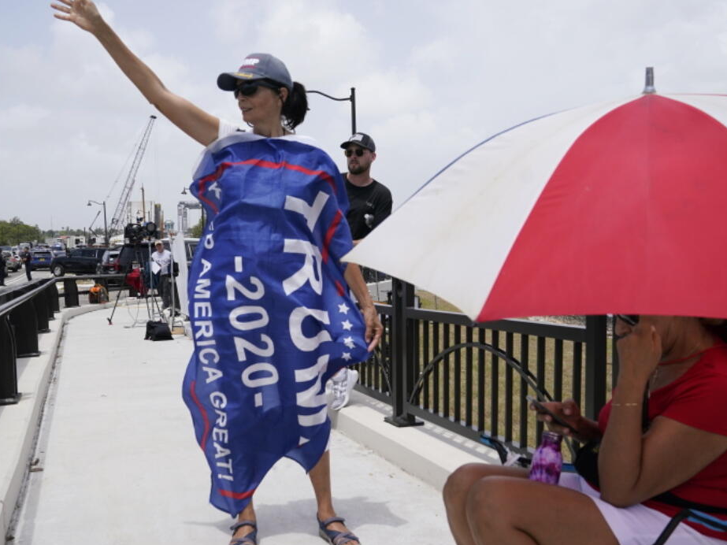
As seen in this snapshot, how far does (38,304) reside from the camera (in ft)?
33.0

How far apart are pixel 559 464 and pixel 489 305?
2.45 ft

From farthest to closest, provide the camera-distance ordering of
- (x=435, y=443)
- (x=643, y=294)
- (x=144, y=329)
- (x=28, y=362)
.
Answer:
(x=144, y=329), (x=28, y=362), (x=435, y=443), (x=643, y=294)

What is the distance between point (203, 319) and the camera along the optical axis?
9.59 feet

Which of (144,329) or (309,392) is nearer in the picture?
(309,392)

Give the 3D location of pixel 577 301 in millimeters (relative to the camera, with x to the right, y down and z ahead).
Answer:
(408, 55, 1406)

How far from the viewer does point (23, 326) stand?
737 centimetres

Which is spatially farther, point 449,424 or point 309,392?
point 449,424

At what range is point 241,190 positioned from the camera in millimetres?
2887

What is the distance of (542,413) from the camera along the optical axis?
6.99ft

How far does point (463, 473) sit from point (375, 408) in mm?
3040

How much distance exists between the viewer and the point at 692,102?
1.70 meters

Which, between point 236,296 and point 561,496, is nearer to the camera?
point 561,496

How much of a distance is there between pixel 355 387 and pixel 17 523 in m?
2.78

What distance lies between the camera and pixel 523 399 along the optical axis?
3.55m

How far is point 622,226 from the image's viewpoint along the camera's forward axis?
1.46 metres

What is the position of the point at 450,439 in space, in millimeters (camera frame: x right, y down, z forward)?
(515, 992, 4374)

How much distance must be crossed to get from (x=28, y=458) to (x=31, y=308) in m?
3.71

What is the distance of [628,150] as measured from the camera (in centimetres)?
158

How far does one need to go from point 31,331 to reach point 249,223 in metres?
5.60

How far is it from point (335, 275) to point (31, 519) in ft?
6.07

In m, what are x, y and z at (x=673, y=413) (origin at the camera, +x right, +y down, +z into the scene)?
(0.73, 0.33, 1.74)

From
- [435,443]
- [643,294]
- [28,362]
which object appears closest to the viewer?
[643,294]
